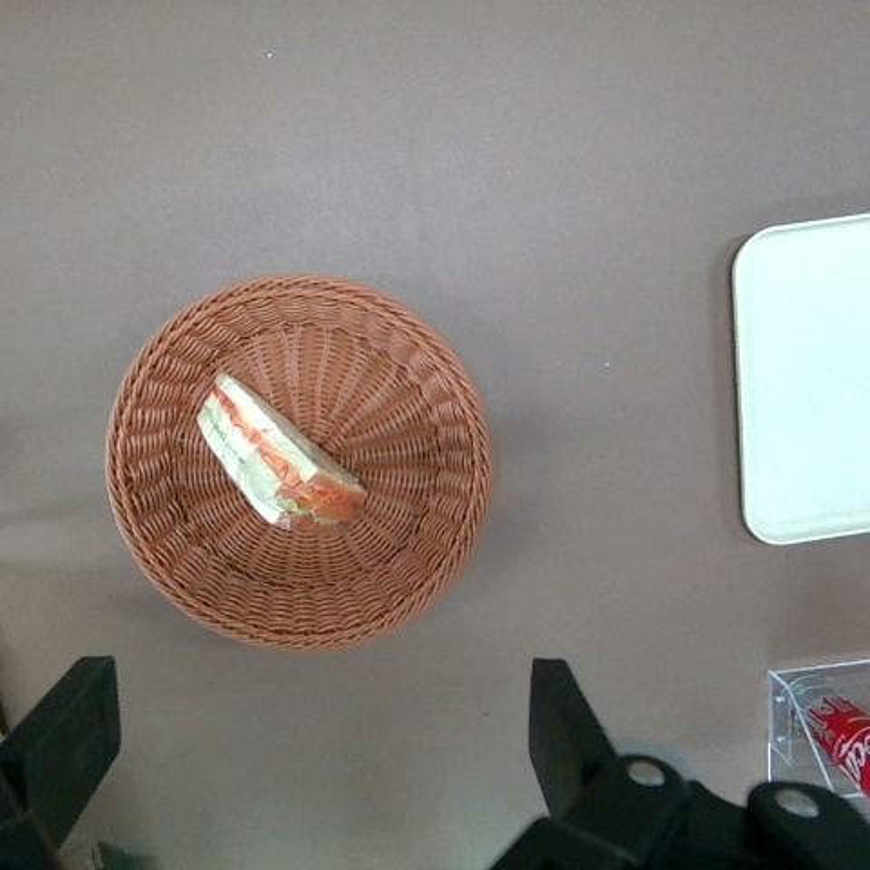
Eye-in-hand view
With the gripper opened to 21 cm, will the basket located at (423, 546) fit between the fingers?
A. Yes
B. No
B
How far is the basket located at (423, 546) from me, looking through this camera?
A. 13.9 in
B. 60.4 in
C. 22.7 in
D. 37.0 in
C
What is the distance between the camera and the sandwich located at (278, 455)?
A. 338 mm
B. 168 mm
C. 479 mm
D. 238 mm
C
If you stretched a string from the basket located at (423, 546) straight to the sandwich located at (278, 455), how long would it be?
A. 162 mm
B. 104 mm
A
